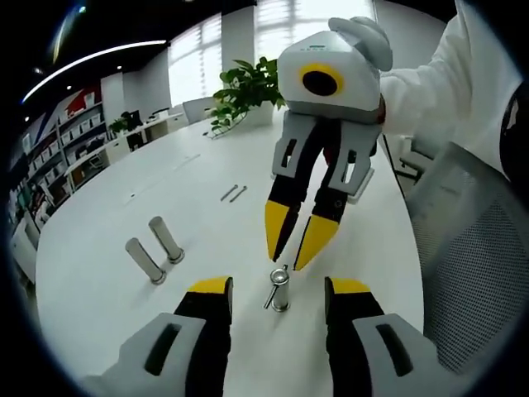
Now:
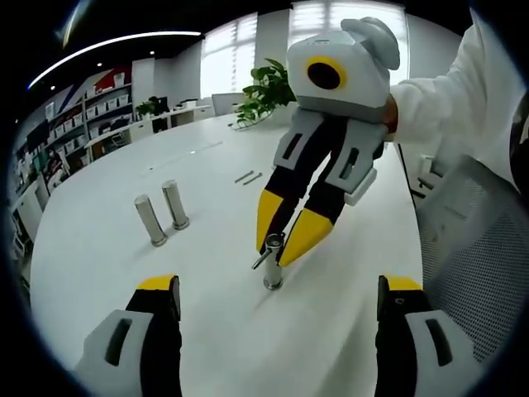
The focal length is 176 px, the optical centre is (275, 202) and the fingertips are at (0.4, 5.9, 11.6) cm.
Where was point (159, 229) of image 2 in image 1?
[155, 267]
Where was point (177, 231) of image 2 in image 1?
[174, 265]
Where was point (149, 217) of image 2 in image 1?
[142, 257]
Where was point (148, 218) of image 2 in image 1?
[141, 258]
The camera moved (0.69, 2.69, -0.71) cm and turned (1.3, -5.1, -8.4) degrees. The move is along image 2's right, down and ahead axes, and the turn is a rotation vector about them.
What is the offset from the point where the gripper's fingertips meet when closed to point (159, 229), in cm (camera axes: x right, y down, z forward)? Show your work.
Same point in image 1: (155, 267)
Lens distortion: too large to triangulate
Depth ≈ 18.0 cm
Right of the camera ≈ -14.4 cm
Down from the camera ≈ 3.4 cm
Offset = (right, down, depth) - fingertips = (-14.4, 3.4, 18.0) - (0.4, 5.9, 11.6) = (-14.8, -2.5, 6.4) cm
Between the fingers? no
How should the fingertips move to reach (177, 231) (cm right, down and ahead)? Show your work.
Same point in image 1: (174, 265)
Lens distortion: too large to triangulate
Depth ≈ 20.7 cm
Right of the camera ≈ -13.2 cm
Down from the camera ≈ 3.9 cm
Offset = (right, down, depth) - fingertips = (-13.2, 3.9, 20.7) - (0.4, 5.9, 11.6) = (-13.6, -2.0, 9.1) cm
Between the fingers? no
